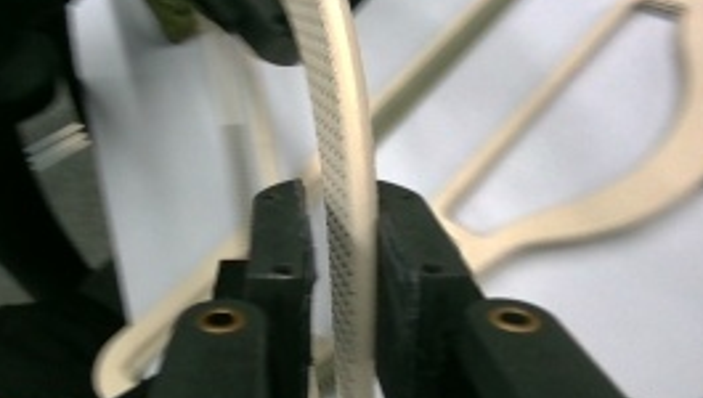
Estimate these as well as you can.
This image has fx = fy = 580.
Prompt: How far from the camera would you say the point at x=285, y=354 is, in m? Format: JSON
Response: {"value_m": 0.078}

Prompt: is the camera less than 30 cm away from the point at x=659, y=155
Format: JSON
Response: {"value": true}

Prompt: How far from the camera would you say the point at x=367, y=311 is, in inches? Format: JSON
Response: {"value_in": 3.8}

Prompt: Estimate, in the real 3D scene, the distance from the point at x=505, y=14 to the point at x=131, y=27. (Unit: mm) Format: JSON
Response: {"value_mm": 234}

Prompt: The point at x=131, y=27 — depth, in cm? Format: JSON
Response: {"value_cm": 36.7}

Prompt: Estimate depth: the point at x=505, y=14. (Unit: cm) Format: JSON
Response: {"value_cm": 29.3}

